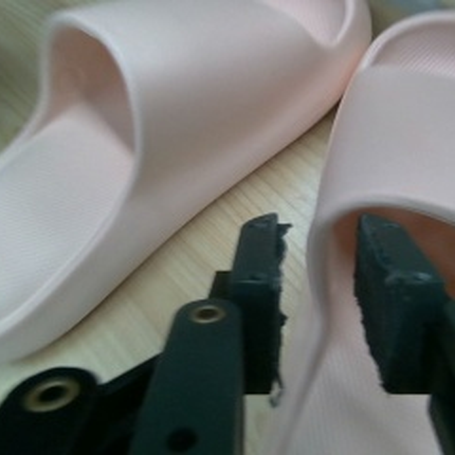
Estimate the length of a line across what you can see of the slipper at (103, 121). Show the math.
Actual span ≈ 10.1 cm
Edges: (44, 51), (187, 221)
Span in pixels = √((187 − 44)² + (221 − 51)²) = 222 px
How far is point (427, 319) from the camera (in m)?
0.075
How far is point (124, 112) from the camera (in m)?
0.202
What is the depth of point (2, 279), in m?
0.179
